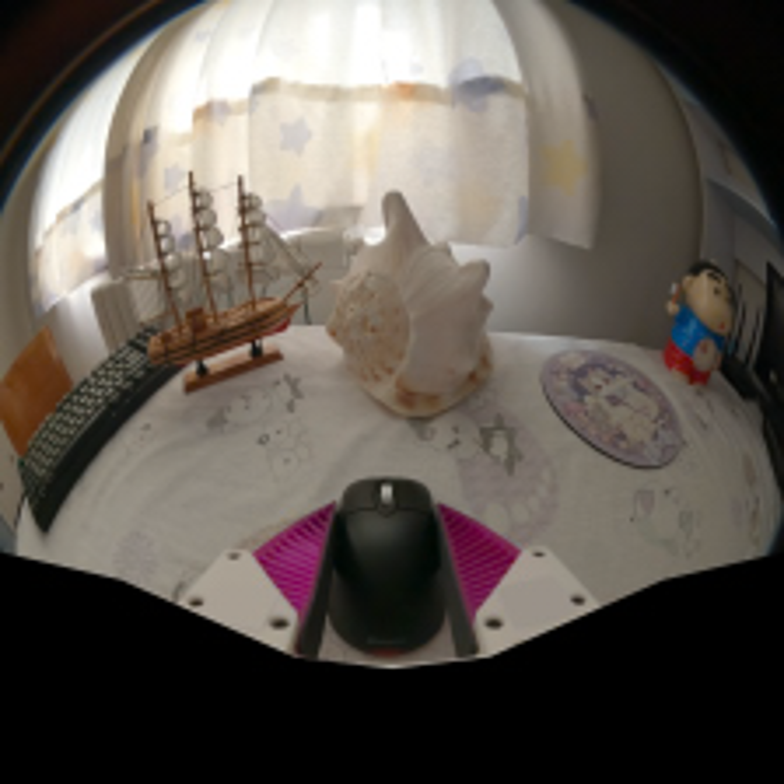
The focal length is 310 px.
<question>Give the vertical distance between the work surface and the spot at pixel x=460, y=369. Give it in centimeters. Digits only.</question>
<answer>4</answer>
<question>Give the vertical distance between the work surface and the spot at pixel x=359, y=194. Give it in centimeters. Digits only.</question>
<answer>18</answer>
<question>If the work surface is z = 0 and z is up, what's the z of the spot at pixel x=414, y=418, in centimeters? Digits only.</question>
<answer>0</answer>
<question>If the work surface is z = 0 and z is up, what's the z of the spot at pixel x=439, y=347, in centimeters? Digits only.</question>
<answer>6</answer>
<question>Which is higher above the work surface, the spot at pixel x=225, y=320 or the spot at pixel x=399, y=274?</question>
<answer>spot at pixel x=399, y=274</answer>
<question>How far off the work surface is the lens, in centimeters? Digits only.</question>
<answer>20</answer>
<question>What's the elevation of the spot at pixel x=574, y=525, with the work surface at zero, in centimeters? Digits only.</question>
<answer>0</answer>
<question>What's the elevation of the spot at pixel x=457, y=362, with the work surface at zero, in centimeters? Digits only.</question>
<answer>5</answer>
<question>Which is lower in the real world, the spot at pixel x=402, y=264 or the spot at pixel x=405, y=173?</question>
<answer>spot at pixel x=402, y=264</answer>
